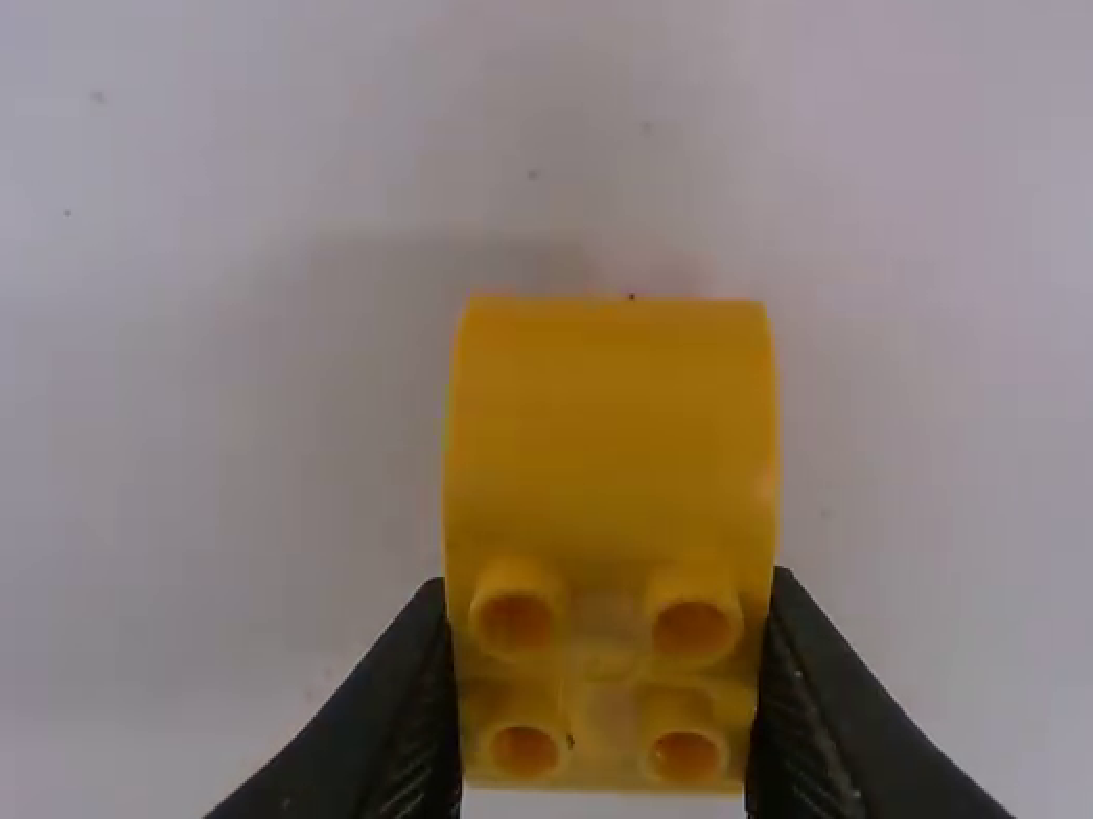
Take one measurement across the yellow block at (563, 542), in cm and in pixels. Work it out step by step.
Actual size ≈ 3.2 cm
Edge pixels: (444, 539), (776, 548)
Size in the image = √((776 - 444)² + (548 - 539)²) = 332 px
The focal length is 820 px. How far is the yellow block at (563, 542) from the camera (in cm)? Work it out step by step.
Depth = focal length × actual size / size in the image = 820 × 3.2 / 332 = 7.9 cm
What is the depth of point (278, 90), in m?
0.100
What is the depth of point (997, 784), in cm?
13.2
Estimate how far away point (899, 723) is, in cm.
6.1
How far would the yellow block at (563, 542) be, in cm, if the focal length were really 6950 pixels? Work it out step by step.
Depth = focal length × actual size / size in the image = 6950 × 3.2 / 332 = 67.0 cm
